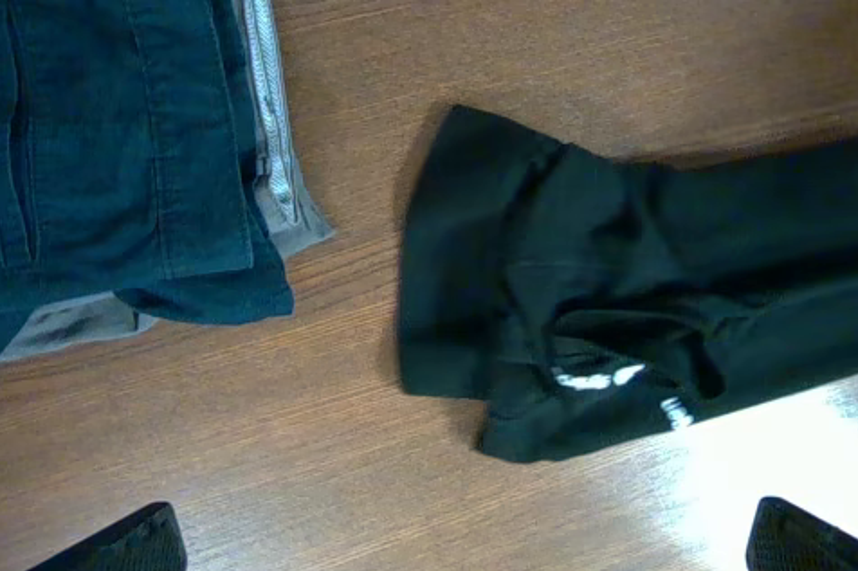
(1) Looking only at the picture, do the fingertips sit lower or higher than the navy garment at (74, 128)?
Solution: Lower.
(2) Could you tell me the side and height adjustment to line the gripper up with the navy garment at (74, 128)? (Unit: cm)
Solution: Left by 19.2 cm, up by 3.4 cm.
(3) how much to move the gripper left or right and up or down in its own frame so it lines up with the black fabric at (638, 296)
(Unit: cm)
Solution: Right by 11.3 cm, down by 8.4 cm.
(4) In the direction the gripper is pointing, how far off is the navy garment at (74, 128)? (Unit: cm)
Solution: Approx. 22.4 cm.
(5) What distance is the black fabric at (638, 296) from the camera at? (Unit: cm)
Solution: Approx. 39.3 cm.
